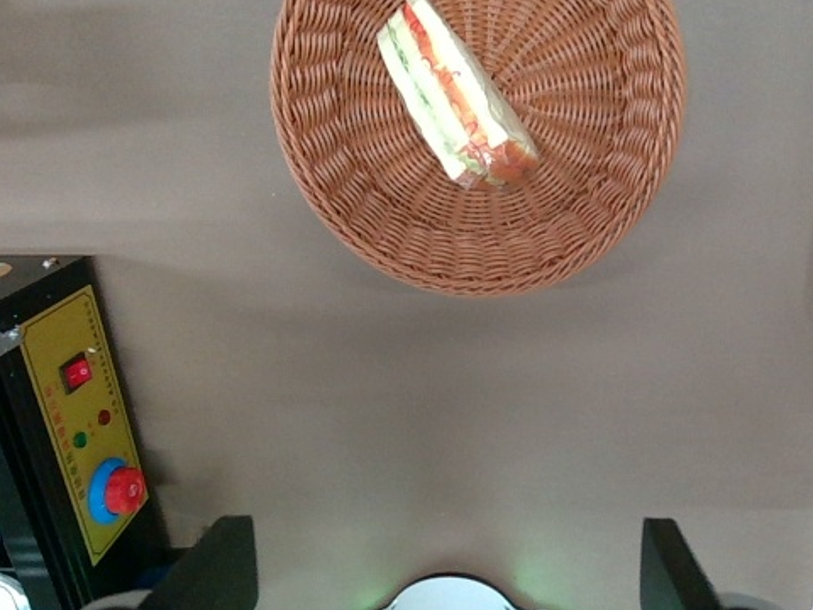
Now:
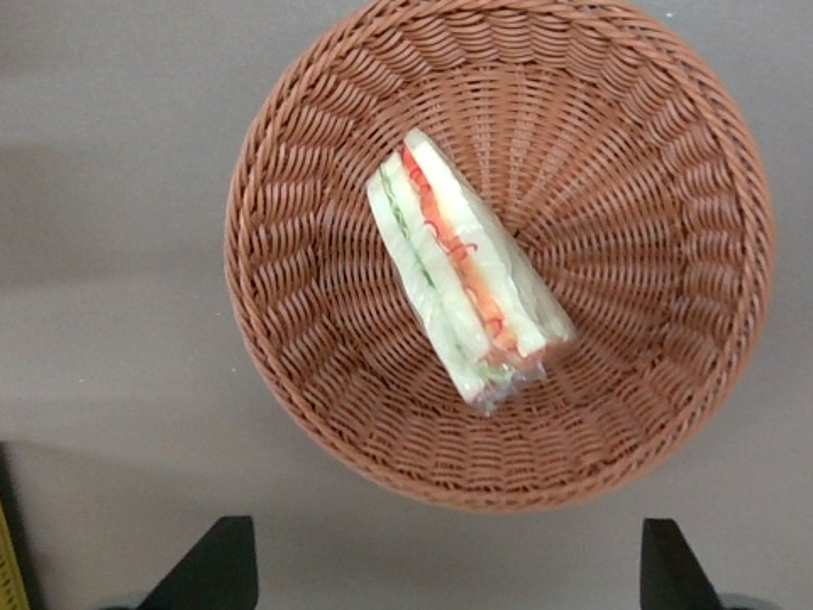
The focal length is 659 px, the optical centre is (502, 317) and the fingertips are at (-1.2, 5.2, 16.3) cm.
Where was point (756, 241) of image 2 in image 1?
[672, 77]
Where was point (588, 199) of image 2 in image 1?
[548, 48]
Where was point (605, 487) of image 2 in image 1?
[560, 276]
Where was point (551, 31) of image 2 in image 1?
out of view
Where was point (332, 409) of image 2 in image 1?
[353, 216]
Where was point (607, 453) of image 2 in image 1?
[562, 251]
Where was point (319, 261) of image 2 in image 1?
[340, 102]
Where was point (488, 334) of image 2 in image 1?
[468, 132]
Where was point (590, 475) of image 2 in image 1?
[548, 267]
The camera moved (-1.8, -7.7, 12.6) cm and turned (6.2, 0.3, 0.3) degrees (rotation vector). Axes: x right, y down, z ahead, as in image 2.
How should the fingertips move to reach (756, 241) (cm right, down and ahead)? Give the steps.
Same point in image 1: (672, 77)
Lens distortion: small
With the camera's turn undone = (672, 77) rotated by (-6.2, -0.3, -0.3) degrees = (662, 154)
Disparity in x = 662 − 756 = -94 px
Pixels from centre = 662 − 502 = 160 px
Depth = (focal length × move right − pixels from centre × move ahead) ÷ disparity = (659 × (-1.8) − 160 × 12.6) ÷ (-94) = (-1186.2 − 2016) ÷ (-94) = -3202.2 ÷ (-94) = 34.1 cm
Right of the camera = (x − centre x) × depth ÷ focal length = (756 − 502) × 34.1 ÷ 659 = 13.1 cm
Down from the camera = (y − centre y) × depth ÷ focal length = (241 − 317) × 34.1 ÷ 659 = -3.9 cm
From the fingertips = (right, down, depth) − fingertips = (13.1, -3.9, 34.1) − (-1.2, 5.2, 16.3) = (14.3, -9.1, 17.8) cm
Would closing now pinch that exact spot? no
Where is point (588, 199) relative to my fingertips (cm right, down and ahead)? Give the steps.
Same point in image 1: (548, 48)
Lens distortion: small
With the camera's turn undone = (548, 48) rotated by (-6.2, -0.3, -0.3) degrees = (542, 128)
Disparity in y = 128 − 199 = -71 px
Pixels from centre = 128 − 317 = -189 px
Depth = (focal length × move down − pixels from centre × move ahead) ÷ disparity = (659 × (-7.7) − (-189) × 12.6) ÷ (-71) = (-5074.3 − (-2381.4)) ÷ (-71) = -2692.9 ÷ (-71) = 37.9 cm
Right of the camera = (x − centre x) × depth ÷ focal length = (588 − 502) × 37.9 ÷ 659 = 4.9 cm
Down from the camera = (y − centre y) × depth ÷ focal length = (199 − 317) × 37.9 ÷ 659 = -6.8 cm
From the fingertips = (right, down, depth) − fingertips = (4.9, -6.8, 37.9) − (-1.2, 5.2, 16.3) = (6.1, -12.0, 21.6) cm
Would closing now pinch that exact spot? no
